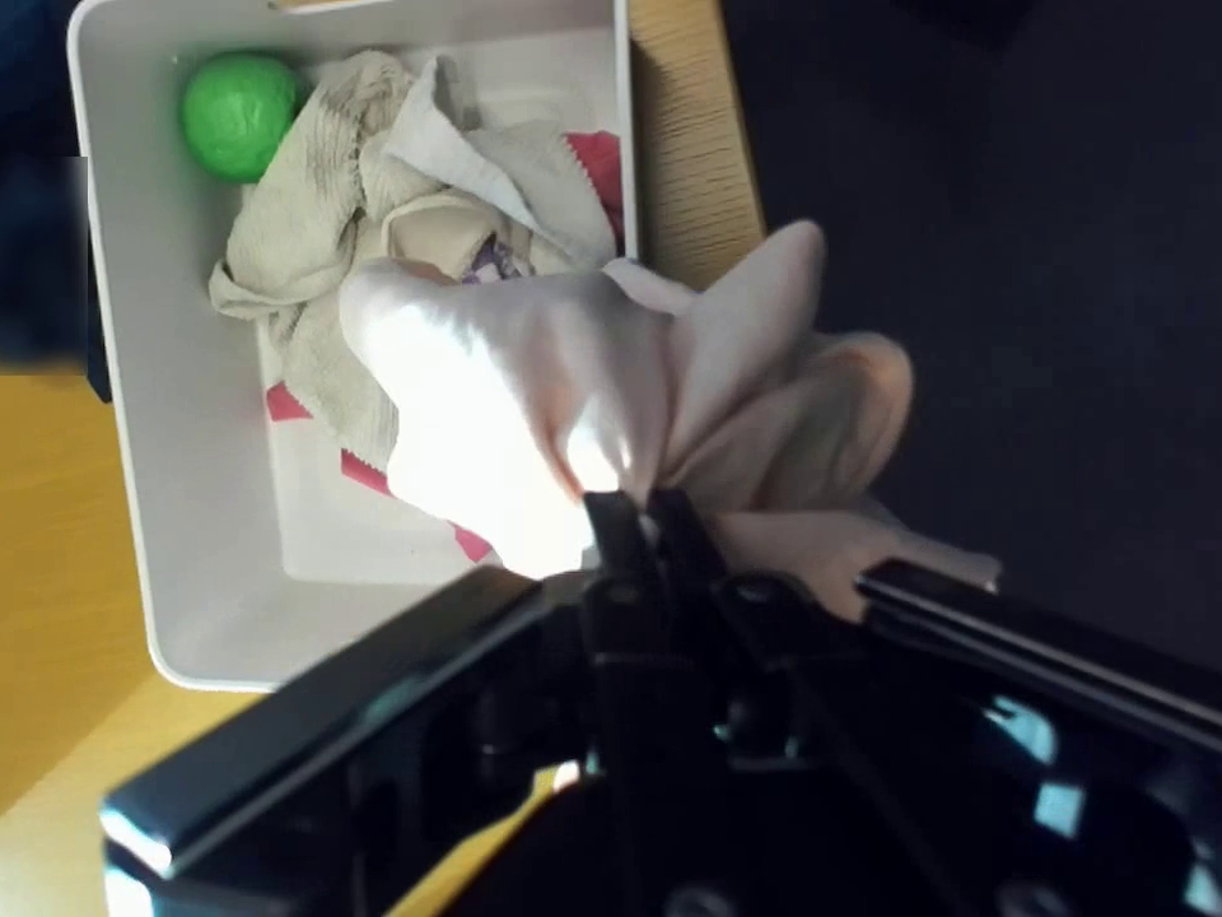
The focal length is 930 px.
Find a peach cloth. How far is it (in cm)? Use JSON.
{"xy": [575, 383], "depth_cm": 18.7}
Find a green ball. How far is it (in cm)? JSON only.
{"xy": [242, 93], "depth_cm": 55.7}
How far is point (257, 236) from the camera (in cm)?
58.0
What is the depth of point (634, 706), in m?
0.10
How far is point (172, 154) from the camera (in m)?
0.57
